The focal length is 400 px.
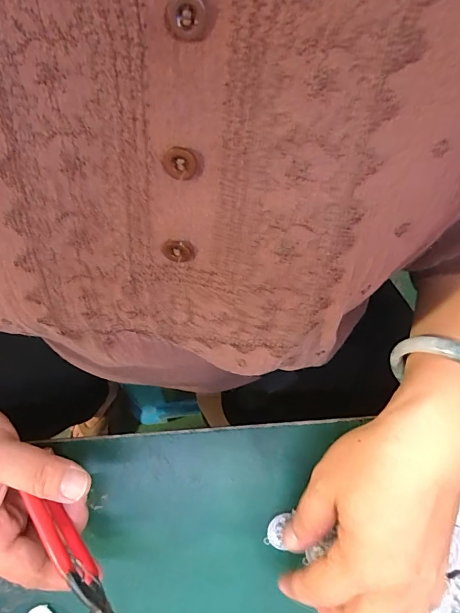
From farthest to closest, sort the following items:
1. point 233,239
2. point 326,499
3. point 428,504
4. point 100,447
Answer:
point 100,447 → point 326,499 → point 428,504 → point 233,239

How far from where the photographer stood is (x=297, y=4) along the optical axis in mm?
129

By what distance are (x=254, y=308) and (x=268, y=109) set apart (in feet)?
0.270

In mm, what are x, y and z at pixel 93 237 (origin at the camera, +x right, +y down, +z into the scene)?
(-59, -29, 167)

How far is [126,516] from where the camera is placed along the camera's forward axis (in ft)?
0.880

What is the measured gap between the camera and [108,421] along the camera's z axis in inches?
34.87

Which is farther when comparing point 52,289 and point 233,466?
point 233,466

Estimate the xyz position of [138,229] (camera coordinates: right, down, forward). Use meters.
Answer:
(-0.039, -0.032, 0.166)

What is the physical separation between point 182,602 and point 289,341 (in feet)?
0.623

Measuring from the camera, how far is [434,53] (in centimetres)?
13.8

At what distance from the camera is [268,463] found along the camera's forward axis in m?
0.283

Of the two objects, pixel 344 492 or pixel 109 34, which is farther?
pixel 344 492

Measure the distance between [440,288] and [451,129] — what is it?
0.136 meters

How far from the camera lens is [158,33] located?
13.2 cm

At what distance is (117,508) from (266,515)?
102 millimetres

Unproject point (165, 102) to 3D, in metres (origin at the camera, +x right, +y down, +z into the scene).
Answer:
(-0.023, -0.071, 0.139)

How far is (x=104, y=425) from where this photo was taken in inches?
34.58

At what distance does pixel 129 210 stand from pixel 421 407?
0.174 meters

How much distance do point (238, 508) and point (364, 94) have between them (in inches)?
9.94

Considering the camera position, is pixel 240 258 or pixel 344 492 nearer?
pixel 240 258

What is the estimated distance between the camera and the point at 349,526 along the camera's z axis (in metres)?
0.204

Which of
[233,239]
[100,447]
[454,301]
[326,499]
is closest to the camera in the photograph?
[233,239]

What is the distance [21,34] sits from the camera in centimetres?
12.9
